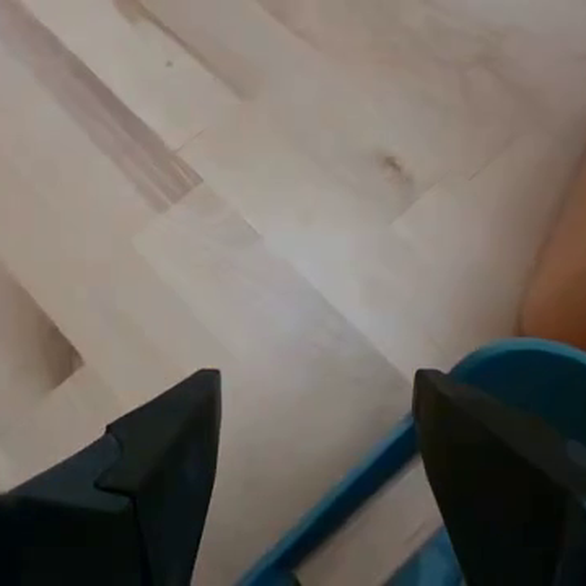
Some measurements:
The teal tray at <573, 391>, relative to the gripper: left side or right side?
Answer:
Right.
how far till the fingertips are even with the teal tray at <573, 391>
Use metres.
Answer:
Approximately 0.037 meters.
